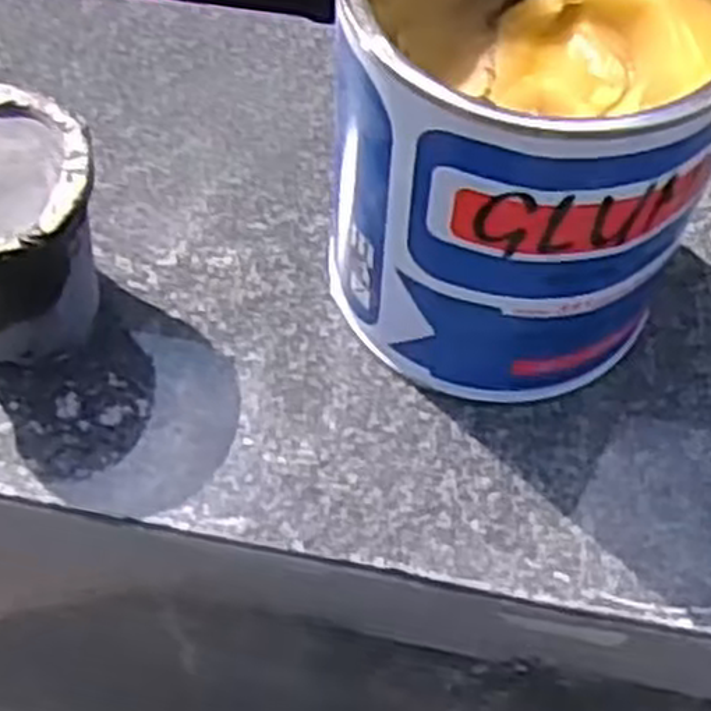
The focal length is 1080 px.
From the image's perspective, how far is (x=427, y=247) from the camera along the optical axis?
0.273 m

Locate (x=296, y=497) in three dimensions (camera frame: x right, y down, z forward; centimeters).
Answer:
(-1.7, 4.1, 31.3)

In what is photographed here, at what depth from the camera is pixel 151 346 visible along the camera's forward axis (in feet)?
1.103

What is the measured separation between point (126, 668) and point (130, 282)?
1.106 m

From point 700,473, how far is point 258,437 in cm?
13.0

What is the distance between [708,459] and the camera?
12.68 inches

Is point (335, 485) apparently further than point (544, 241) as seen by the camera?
Yes

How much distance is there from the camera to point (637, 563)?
30.6 centimetres

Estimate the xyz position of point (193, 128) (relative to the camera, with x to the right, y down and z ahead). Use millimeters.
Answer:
(-59, -82, 385)

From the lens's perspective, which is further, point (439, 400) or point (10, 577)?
point (10, 577)

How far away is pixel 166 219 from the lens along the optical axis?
363 mm

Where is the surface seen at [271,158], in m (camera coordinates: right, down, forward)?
(-0.030, -0.069, 0.377)

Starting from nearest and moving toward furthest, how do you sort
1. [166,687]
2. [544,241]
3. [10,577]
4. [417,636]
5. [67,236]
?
[544,241]
[67,236]
[417,636]
[166,687]
[10,577]

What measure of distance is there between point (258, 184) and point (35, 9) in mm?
127

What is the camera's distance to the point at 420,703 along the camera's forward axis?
1437 mm

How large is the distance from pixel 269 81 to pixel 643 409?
0.585ft

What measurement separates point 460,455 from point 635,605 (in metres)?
0.063

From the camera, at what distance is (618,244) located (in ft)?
0.861

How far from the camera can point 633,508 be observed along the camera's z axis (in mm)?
315

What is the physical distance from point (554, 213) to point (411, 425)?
3.92 inches

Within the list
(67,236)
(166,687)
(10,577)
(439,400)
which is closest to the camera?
(67,236)

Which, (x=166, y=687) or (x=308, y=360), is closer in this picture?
(x=308, y=360)

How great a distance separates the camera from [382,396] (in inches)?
13.04
